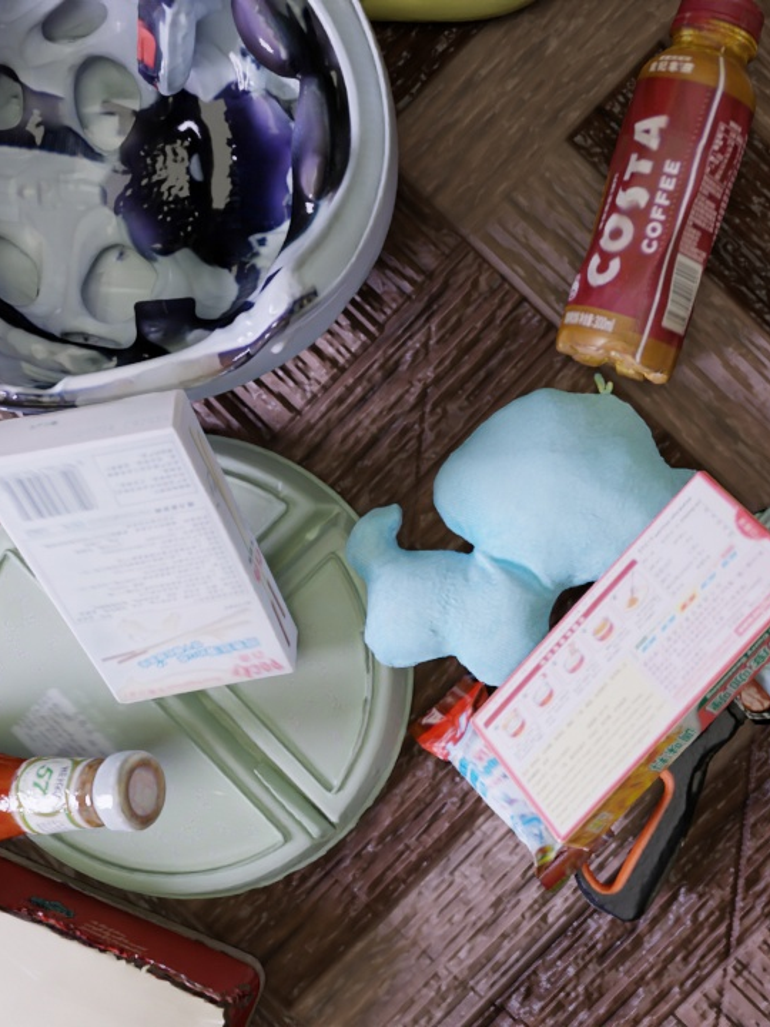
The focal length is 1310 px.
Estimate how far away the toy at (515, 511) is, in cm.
61.1
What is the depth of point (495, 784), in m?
0.604
